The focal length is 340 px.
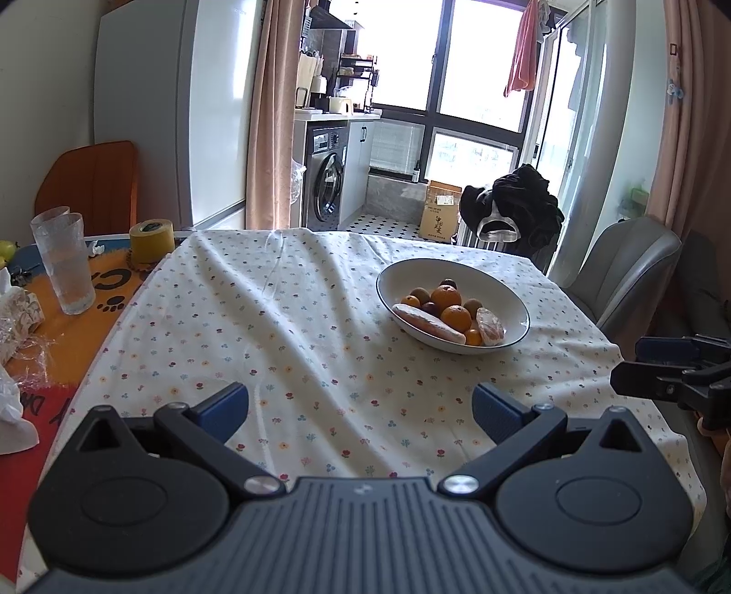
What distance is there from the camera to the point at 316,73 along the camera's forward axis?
2.145 m

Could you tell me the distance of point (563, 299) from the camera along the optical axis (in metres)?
0.546

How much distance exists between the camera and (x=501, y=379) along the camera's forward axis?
358 mm

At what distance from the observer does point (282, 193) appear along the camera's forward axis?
136.9 centimetres

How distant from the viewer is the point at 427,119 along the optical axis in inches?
100.10

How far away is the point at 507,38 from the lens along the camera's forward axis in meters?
1.910

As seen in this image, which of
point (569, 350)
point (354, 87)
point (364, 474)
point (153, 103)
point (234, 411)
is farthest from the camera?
point (354, 87)

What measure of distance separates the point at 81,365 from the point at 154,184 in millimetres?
860

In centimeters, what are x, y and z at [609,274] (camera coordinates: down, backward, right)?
(-11.7, -106.5, 97.1)

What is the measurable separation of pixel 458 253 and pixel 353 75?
254.6cm

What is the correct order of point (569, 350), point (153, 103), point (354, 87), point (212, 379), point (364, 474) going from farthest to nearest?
point (354, 87)
point (153, 103)
point (569, 350)
point (212, 379)
point (364, 474)

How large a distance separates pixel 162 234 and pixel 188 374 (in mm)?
296

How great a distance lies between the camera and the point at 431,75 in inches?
91.59

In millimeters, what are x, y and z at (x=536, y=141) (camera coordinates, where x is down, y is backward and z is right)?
(-1270, -2161, 1365)

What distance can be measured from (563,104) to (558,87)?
0.131 meters

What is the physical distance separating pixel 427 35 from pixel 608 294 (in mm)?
2523

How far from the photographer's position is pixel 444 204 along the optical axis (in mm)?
2481

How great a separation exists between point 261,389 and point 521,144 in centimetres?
289.8

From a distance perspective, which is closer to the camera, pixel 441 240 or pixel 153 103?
pixel 153 103

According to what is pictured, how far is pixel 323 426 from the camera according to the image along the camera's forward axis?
0.283m

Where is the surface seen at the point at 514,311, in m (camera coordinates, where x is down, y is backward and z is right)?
(0.010, -0.432, 0.210)

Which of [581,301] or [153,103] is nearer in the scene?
[153,103]

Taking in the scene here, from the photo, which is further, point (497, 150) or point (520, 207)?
point (497, 150)
